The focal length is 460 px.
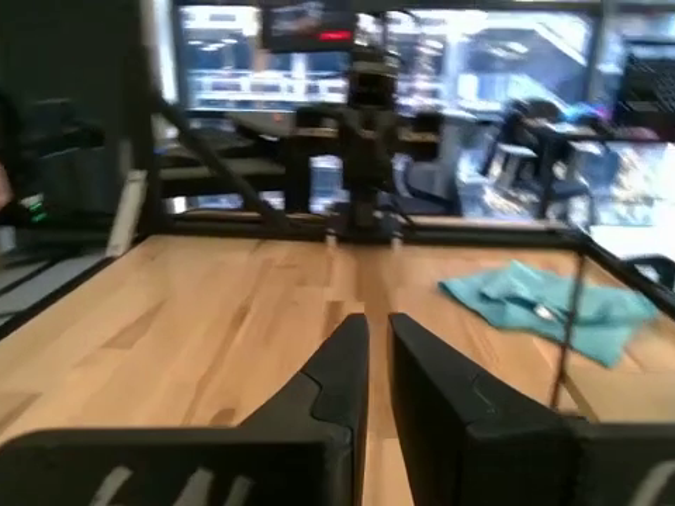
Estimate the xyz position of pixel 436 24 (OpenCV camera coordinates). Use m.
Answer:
(0.747, -1.723, 3.428)

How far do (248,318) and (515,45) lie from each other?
365.7cm

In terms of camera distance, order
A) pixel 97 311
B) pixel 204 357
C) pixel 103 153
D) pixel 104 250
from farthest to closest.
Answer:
pixel 103 153, pixel 104 250, pixel 97 311, pixel 204 357

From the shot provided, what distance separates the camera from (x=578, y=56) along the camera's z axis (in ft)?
11.309

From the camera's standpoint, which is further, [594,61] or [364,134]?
[594,61]

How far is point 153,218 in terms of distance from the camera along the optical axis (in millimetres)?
792

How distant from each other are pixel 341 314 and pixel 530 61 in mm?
3636

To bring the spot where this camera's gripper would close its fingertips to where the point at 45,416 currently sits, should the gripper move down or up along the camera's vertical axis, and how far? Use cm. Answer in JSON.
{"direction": "down", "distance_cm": 10.9}

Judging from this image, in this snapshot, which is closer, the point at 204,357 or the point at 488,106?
the point at 204,357

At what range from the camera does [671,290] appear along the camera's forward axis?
0.585 meters

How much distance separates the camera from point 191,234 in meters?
0.801

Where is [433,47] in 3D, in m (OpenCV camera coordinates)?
(0.735, -1.575, 3.478)

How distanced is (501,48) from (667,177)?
5.144 feet

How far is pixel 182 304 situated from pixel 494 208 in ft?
11.213

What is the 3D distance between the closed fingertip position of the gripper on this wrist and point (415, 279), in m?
0.537

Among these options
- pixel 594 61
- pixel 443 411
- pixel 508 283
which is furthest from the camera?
pixel 594 61

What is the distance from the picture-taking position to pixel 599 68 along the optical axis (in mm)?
3459

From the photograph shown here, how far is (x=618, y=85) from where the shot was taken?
2202 millimetres

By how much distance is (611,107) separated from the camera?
2.298 meters

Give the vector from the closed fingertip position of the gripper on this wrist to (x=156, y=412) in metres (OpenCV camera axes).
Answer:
(-0.154, 0.108, 0.252)

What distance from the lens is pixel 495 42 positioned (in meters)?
3.446

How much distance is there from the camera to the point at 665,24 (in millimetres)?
3329

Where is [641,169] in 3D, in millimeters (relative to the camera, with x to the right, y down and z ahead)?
(2267, -623, 3374)

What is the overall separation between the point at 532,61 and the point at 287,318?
367.4 cm

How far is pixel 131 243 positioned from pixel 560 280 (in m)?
0.649

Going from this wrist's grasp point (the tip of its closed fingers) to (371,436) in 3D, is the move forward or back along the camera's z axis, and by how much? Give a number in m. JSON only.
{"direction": "forward", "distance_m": 0.235}

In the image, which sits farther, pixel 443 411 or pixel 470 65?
pixel 470 65
